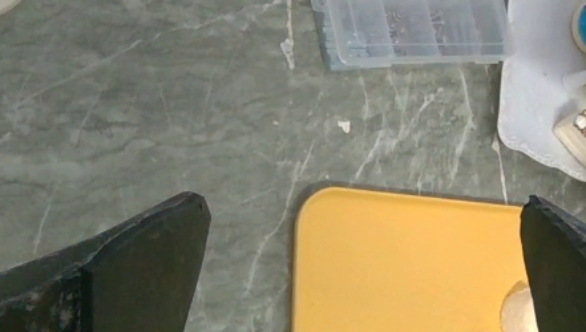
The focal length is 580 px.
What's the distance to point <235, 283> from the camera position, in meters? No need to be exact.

The depth is 0.43 meters.

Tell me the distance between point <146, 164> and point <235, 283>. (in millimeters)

That's roughly 105 millimeters.

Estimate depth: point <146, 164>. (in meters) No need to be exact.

It's roughly 0.42 meters from the lens.

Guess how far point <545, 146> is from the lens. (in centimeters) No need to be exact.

About 58 centimeters from the camera.

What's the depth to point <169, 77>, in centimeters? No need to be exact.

Estimated at 44 centimeters.

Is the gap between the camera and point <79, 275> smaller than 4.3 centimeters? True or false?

False.

